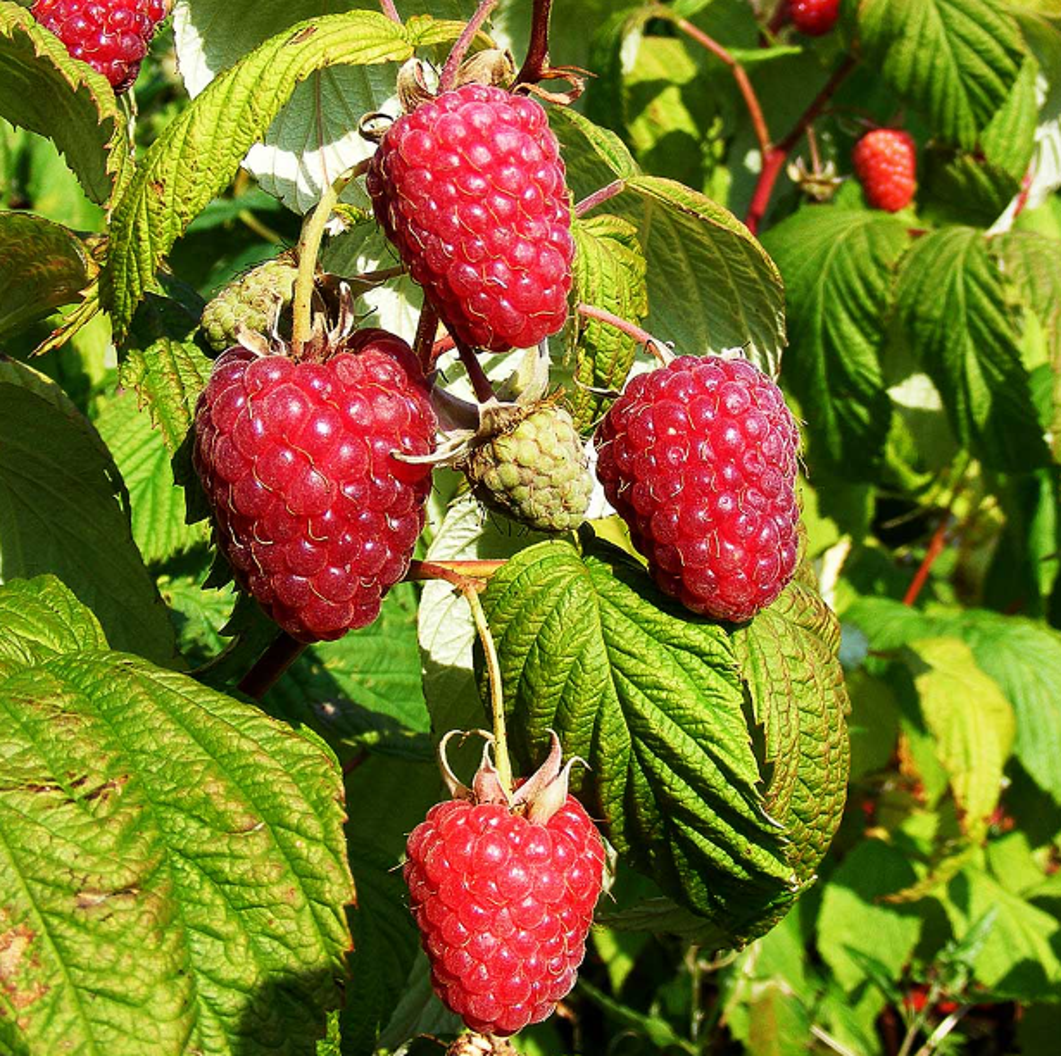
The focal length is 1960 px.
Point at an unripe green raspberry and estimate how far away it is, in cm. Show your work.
Location: (533, 471)
Opposite edges: (475, 447), (589, 496)
Size in pixels = √((589 − 475)² + (496 − 447)²) = 124 px
Physical size ≈ 1.1 cm
Distance from the camera = focal length × physical size / size in pixels = 1960 × 1.1 / 124 = 17.4 cm
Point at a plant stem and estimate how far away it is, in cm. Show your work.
Location: (494, 691)
Opposite edges: (475, 590), (509, 792)
Size in pixels = √((509 − 475)² + (792 − 590)²) = 205 px
Physical size ≈ 1.9 cm
Distance from the camera = focal length × physical size / size in pixels = 1960 × 1.9 / 205 = 18.2 cm
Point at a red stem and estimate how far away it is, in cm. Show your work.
Location: (787, 147)
Opposite edges: (744, 221), (847, 56)
Size in pixels = √((847 − 744)² + (221 − 56)²) = 195 px
Physical size ≈ 3.5 cm
Distance from the camera = focal length × physical size / size in pixels = 1960 × 3.5 / 195 = 35.2 cm
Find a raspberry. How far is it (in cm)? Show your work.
Location: (318, 478)
Opposite edges: (314, 641), (339, 344)
Size in pixels = √((339 − 314)² + (641 − 344)²) = 298 px
Physical size ≈ 2.6 cm
Distance from the camera = focal length × physical size / size in pixels = 1960 × 2.6 / 298 = 17.1 cm
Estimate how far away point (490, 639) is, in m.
0.18
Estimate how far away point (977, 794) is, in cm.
34.2
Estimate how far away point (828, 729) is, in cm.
19.0
